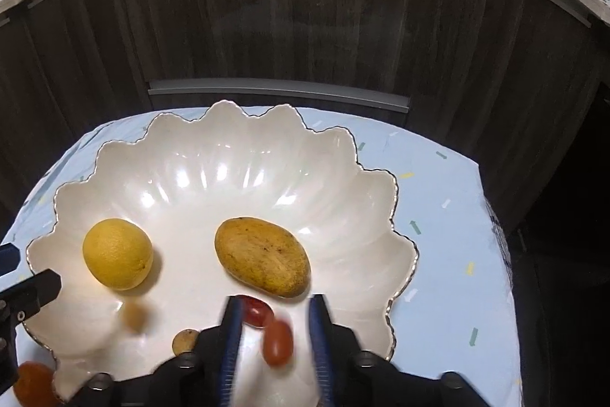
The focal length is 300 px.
Prompt: How wide does the hand have to open to take the red oval fruit located at (276, 338)?
a. 7.6 cm
b. 3.0 cm
c. 4.7 cm
d. 1.9 cm
Response: d

Prompt: i need the depth for the red oval fruit located at (276, 338)
a. 26.8 cm
b. 11.1 cm
c. 41.7 cm
d. 17.3 cm
Response: d

Prompt: Using depth, how far is the white scalloped bowl located at (189, 176) from the red oval fruit located at (276, 338)?
a. 17.6 cm
b. 31.0 cm
c. 10.0 cm
Response: a

Prompt: For this image, determine the depth of the white scalloped bowl.
a. 14.4 cm
b. 52.5 cm
c. 27.5 cm
Response: c

Prompt: Estimate the camera's range to the lemon located at (117, 250).
a. 10.2 cm
b. 5.5 cm
c. 18.9 cm
d. 35.0 cm
Response: c

